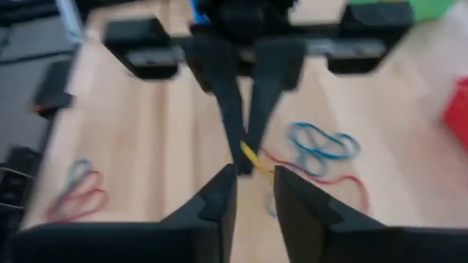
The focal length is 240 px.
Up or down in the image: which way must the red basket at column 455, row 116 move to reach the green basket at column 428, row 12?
up

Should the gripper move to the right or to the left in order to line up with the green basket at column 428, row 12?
right

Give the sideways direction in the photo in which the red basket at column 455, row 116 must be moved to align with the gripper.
left

